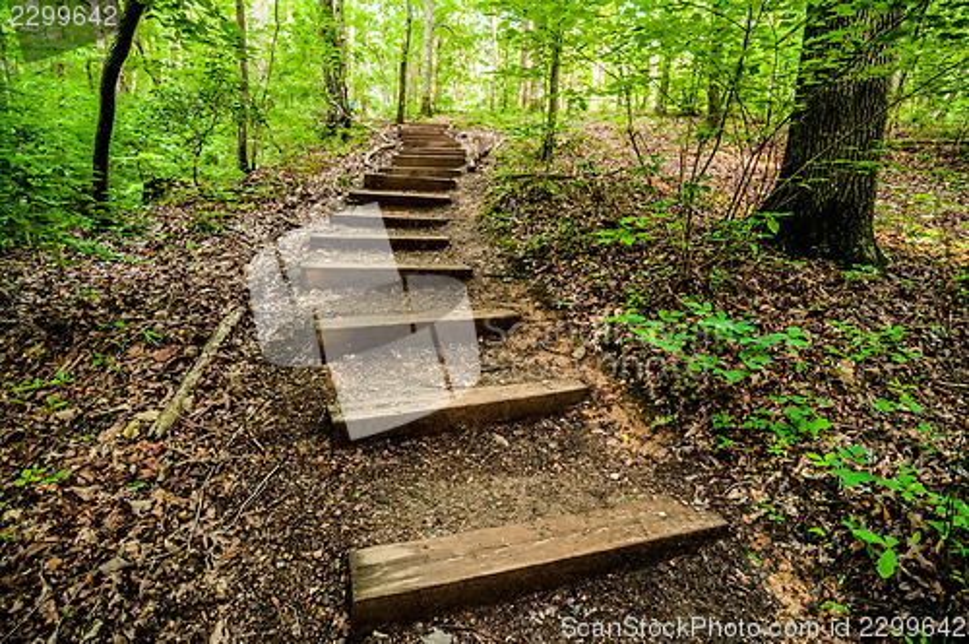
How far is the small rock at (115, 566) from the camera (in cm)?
213.9
